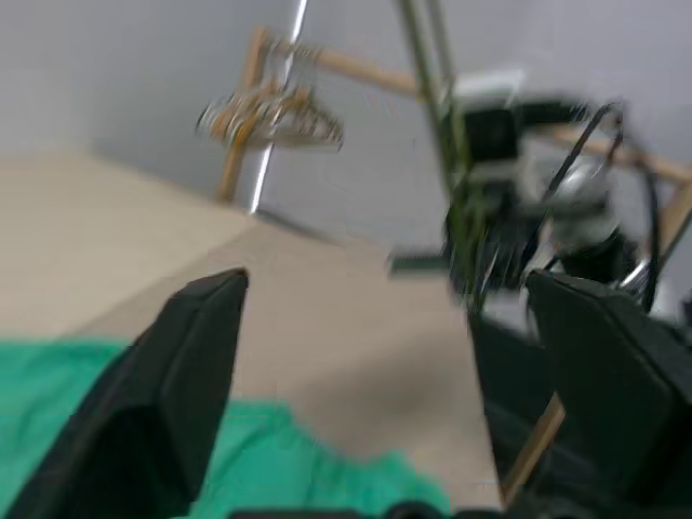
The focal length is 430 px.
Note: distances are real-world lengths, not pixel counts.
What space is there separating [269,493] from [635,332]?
246mm

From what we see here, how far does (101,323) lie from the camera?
1.291ft

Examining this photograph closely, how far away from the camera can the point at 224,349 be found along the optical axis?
8.7cm

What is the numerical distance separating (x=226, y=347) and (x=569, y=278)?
0.249 ft

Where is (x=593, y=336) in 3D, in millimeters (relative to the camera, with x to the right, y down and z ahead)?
(46, 14, 78)

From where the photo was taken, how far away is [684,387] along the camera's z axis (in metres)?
0.059

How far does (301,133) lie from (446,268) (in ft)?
2.088

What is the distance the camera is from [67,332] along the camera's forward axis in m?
0.368

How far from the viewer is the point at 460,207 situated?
0.780 feet

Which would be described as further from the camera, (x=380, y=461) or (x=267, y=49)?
(x=267, y=49)

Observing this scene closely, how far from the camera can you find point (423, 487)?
0.294 metres

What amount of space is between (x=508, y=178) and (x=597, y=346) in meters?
0.191

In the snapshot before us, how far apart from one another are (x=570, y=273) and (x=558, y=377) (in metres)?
0.322

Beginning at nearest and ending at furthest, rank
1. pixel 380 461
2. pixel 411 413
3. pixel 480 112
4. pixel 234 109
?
pixel 480 112 < pixel 380 461 < pixel 411 413 < pixel 234 109

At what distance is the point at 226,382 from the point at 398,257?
0.655 ft

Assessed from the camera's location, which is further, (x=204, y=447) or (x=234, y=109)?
(x=234, y=109)

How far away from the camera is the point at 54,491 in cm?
4.9

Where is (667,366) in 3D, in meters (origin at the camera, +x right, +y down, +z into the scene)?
(0.048, 0.016, 0.062)

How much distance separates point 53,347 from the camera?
1.045ft

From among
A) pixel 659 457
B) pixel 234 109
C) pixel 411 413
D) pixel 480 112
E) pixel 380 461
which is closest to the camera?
pixel 659 457

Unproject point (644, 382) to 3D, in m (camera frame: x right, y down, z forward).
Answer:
(0.046, 0.019, 0.064)

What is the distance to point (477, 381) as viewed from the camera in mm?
497

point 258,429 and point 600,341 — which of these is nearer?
point 600,341
